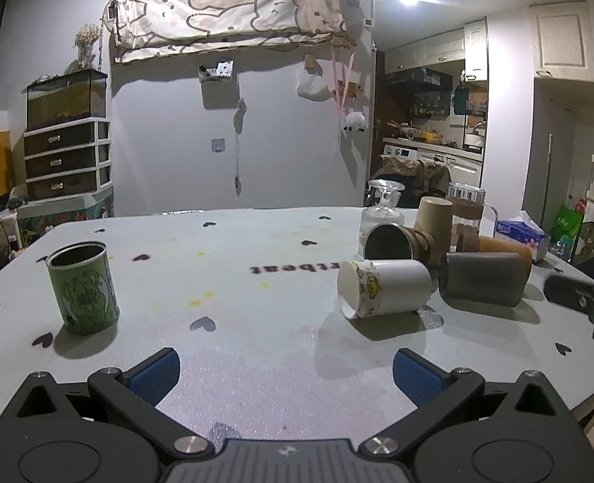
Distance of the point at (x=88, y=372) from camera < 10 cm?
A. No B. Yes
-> A.
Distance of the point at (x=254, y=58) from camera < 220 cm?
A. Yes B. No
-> A.
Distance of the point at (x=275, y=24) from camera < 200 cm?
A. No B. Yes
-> B.
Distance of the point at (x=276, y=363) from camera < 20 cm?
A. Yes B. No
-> B.
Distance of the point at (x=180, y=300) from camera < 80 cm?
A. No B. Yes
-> B.
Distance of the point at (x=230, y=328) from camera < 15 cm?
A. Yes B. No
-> B.
